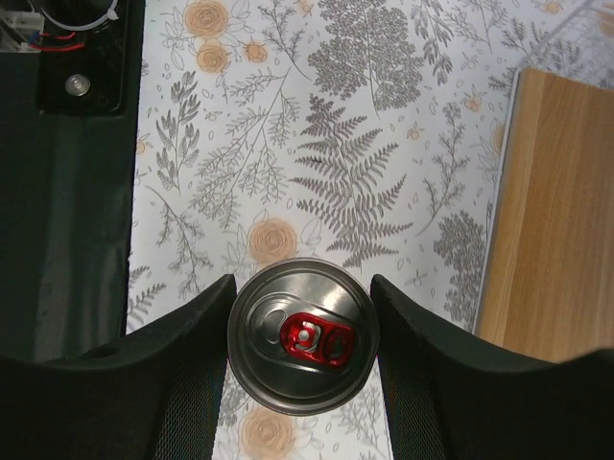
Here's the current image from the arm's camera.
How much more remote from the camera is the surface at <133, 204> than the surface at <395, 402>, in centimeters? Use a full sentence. The surface at <133, 204> sits deeper in the scene than the surface at <395, 402>, by 20.2 centimetres.
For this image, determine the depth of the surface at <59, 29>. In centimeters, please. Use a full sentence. In camera coordinates, the surface at <59, 29> has a depth of 32.1 centimetres.
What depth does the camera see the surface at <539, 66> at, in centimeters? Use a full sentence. The camera sees the surface at <539, 66> at a depth of 36.0 centimetres.
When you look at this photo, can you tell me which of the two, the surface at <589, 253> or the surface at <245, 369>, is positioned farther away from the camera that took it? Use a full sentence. Between the surface at <589, 253> and the surface at <245, 369>, the one lying at greater depth is the surface at <589, 253>.
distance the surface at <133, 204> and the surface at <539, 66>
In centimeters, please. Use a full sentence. The direct distance between the surface at <133, 204> and the surface at <539, 66> works out to 39.5 centimetres.
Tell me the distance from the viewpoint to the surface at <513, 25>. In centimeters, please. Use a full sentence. The distance between the camera and the surface at <513, 25> comes out to 36.6 centimetres.
